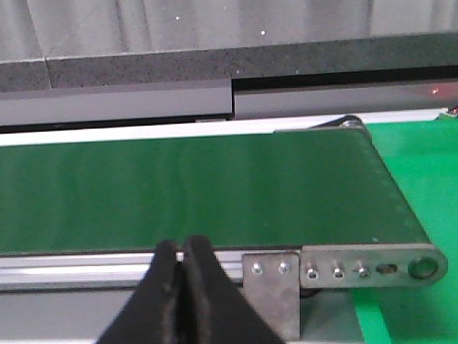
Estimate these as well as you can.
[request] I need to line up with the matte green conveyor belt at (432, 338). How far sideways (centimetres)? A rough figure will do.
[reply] Right 15 cm
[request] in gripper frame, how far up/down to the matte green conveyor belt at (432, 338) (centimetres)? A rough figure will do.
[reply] Down 15 cm
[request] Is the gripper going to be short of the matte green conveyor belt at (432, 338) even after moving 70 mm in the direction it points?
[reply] Yes
